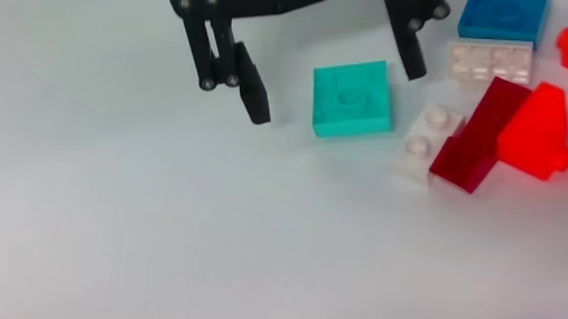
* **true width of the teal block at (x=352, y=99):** 33 millimeters
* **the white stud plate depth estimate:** 315 millimeters
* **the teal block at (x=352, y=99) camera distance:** 336 millimeters
